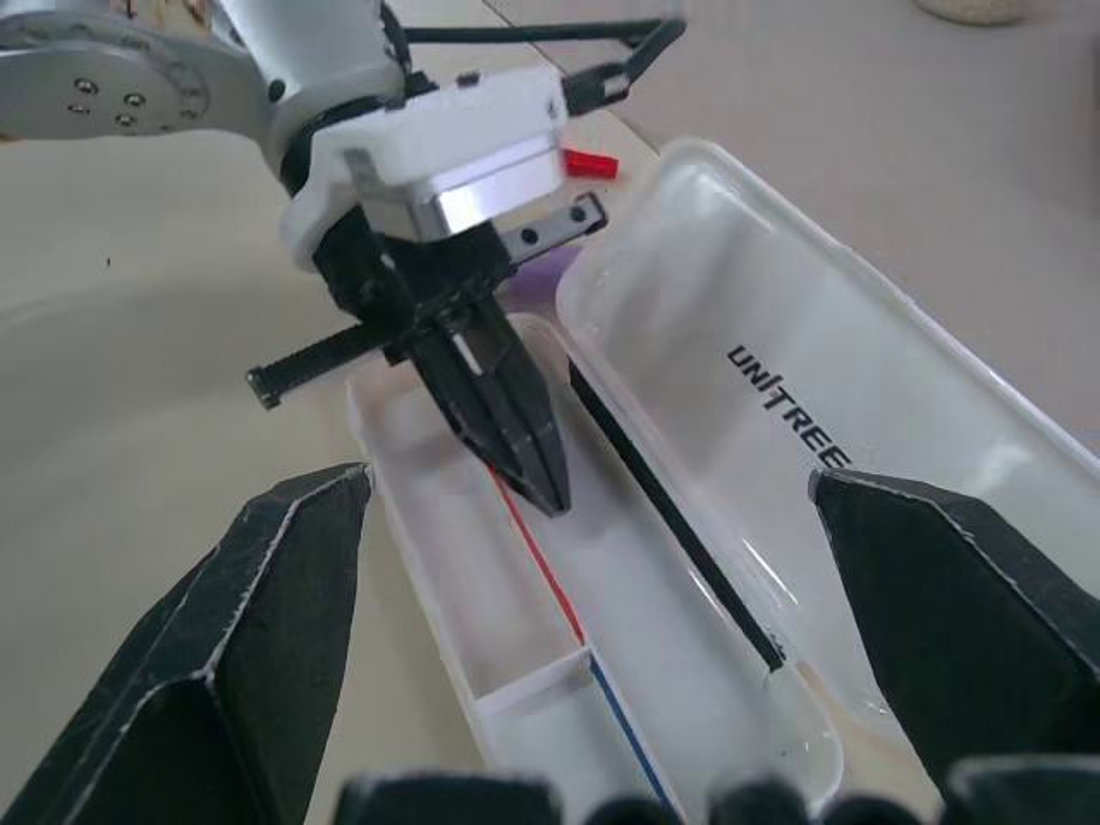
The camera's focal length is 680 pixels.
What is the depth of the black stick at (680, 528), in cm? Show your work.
Physical size ≈ 12.8 cm
Endpoints: (569, 372), (779, 668)
Size in pixels = sqrt((779 - 569)^2 + (668 - 372)^2) = 363 px
Depth = focal length * physical size / size in pixels = 680 * 12.8 / 363 = 24.0 cm
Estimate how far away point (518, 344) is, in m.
0.211
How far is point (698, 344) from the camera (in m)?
0.237
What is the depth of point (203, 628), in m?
0.061
